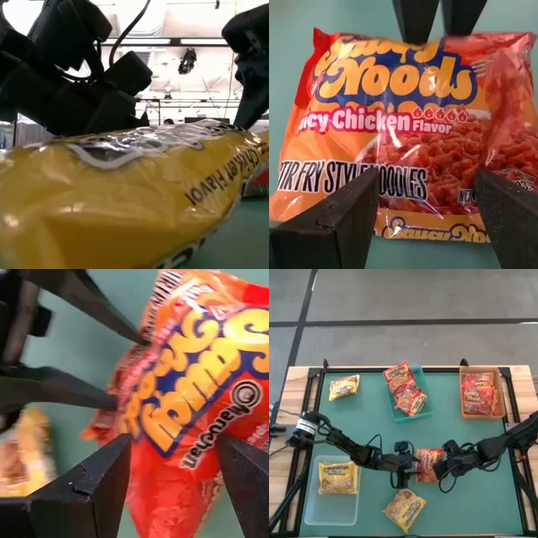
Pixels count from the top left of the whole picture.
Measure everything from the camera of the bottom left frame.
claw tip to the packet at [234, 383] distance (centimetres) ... 3.6
